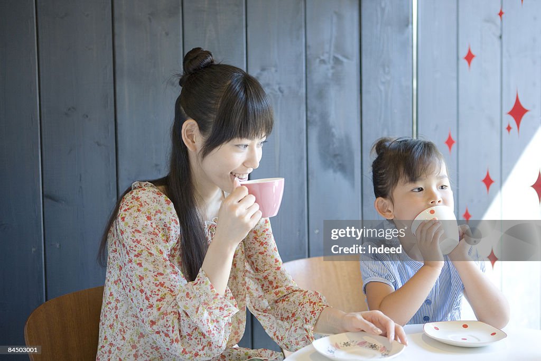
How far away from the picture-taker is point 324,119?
1.95 metres

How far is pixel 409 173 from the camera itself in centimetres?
149

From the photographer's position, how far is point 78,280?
5.56 ft

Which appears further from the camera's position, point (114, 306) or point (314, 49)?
point (314, 49)

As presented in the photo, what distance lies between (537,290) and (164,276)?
6.01 ft

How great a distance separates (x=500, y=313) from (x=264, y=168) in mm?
925

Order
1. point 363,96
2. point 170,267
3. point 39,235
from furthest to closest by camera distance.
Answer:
point 363,96
point 39,235
point 170,267

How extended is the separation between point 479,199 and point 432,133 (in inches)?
15.5

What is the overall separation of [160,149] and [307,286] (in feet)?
2.19

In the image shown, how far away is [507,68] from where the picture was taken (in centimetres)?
221

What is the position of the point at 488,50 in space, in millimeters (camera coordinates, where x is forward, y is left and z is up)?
(2195, -927, 552)

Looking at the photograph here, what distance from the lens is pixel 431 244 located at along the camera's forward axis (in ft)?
4.25

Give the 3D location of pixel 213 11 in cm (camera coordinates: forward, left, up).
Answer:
(179, 20, 58)

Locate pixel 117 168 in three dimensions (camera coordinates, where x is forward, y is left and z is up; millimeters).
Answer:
(1718, 510, 39)

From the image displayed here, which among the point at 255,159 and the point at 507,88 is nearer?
the point at 255,159

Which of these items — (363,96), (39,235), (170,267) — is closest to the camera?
(170,267)

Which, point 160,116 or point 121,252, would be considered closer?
point 121,252

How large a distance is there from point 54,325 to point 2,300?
21.2 inches

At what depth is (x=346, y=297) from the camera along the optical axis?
172 centimetres

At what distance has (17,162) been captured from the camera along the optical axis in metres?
1.62

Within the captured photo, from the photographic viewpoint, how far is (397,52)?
6.64ft

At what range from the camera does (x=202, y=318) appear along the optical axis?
987 mm

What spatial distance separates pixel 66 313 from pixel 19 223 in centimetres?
52
